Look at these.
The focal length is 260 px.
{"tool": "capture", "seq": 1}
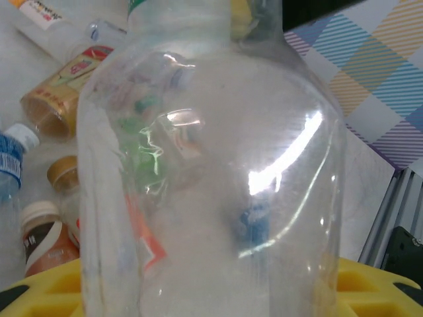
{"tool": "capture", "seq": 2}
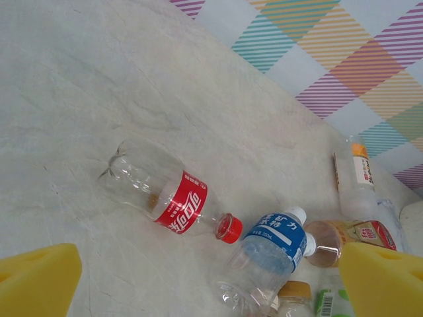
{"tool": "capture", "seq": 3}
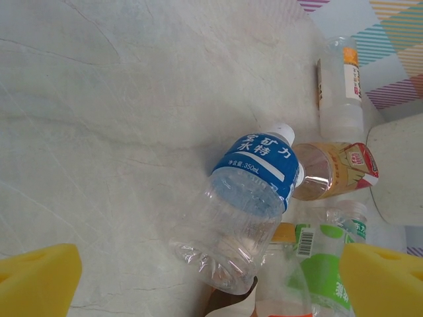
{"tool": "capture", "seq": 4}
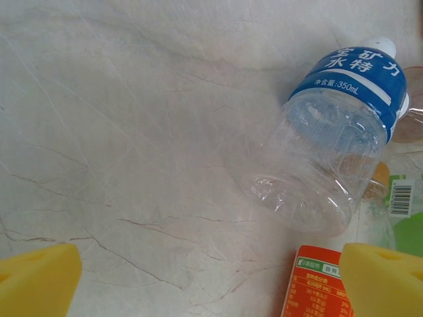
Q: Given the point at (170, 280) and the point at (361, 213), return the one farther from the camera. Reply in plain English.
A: Of the point at (170, 280) and the point at (361, 213), the one sitting further away is the point at (361, 213).
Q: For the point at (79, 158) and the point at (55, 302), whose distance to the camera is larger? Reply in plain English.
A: Of the point at (79, 158) and the point at (55, 302), the one sitting further away is the point at (79, 158).
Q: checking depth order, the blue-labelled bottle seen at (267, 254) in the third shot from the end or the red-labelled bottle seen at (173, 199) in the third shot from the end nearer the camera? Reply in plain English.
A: Weighing the blue-labelled bottle seen at (267, 254) in the third shot from the end against the red-labelled bottle seen at (173, 199) in the third shot from the end for camera distance, the nearer is the red-labelled bottle.
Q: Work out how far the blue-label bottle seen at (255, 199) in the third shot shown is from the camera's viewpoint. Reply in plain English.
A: From the lens, the blue-label bottle seen at (255, 199) in the third shot shown is about 0.191 m away.
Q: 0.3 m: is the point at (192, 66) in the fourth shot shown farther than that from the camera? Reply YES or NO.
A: NO
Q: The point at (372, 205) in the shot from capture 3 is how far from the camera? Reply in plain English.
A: From the lens, the point at (372, 205) in the shot from capture 3 is about 0.502 m away.
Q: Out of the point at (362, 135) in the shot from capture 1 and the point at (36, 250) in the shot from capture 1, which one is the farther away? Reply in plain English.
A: Out of the point at (362, 135) in the shot from capture 1 and the point at (36, 250) in the shot from capture 1, the one further from the camera is the point at (362, 135) in the shot from capture 1.
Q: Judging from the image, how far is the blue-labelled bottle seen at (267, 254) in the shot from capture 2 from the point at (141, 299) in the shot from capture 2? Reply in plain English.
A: distance from the blue-labelled bottle seen at (267, 254) in the shot from capture 2 to the point at (141, 299) in the shot from capture 2 is roughly 0.139 m
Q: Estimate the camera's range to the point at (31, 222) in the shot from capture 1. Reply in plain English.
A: The scene depth at the point at (31, 222) in the shot from capture 1 is 0.230 m.
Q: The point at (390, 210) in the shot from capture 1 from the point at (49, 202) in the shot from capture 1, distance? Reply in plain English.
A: A string stretched from the point at (390, 210) in the shot from capture 1 to the point at (49, 202) in the shot from capture 1 would measure 0.546 m.
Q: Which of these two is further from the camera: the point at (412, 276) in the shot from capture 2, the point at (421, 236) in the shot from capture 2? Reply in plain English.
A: Between the point at (412, 276) in the shot from capture 2 and the point at (421, 236) in the shot from capture 2, the one lying at greater depth is the point at (421, 236) in the shot from capture 2.
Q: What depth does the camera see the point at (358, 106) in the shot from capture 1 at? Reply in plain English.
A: From the lens, the point at (358, 106) in the shot from capture 1 is about 0.605 m away.
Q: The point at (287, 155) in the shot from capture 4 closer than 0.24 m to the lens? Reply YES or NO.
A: YES
